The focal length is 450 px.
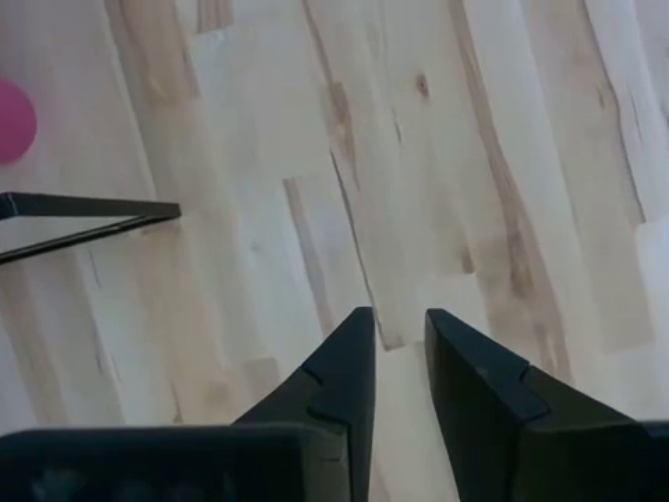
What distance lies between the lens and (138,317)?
382 millimetres

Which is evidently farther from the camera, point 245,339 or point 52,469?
point 245,339

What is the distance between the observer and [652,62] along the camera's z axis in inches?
13.69

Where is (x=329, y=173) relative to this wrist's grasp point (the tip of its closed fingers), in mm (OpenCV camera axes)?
(-21, -81, 260)

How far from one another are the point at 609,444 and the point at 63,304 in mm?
425

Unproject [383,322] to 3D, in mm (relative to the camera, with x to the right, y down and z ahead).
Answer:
(41, 59, 371)

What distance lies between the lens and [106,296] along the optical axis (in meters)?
0.383

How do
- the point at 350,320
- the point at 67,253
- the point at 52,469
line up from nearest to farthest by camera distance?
1. the point at 52,469
2. the point at 350,320
3. the point at 67,253

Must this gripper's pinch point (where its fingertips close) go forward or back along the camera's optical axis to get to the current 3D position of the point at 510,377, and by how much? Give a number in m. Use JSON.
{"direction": "back", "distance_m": 0.038}

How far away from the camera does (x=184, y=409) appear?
384mm

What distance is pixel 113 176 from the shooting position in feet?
1.088

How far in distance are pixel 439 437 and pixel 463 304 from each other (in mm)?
113

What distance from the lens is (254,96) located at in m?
0.370

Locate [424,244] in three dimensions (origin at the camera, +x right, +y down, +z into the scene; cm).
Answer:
(7.4, -0.5, 36.6)

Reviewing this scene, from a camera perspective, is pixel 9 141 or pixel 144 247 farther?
pixel 144 247

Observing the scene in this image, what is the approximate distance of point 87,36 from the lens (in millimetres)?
328

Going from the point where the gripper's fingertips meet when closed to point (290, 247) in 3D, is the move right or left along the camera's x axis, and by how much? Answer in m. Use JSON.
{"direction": "left", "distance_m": 0.053}

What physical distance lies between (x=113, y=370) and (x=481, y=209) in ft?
1.084

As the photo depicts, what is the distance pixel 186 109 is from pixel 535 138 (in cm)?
28.5

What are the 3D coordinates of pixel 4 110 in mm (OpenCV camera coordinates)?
(-213, -91, 306)

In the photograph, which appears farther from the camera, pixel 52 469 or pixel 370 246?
pixel 370 246

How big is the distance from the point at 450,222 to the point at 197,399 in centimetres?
25.5

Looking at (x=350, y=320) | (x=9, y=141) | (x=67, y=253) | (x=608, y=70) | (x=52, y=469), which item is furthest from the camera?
(x=67, y=253)

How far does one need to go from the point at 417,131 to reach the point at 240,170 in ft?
0.482

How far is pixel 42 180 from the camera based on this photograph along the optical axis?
13.21 inches

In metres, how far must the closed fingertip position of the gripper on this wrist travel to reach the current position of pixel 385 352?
0.273

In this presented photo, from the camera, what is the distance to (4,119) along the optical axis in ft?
1.005
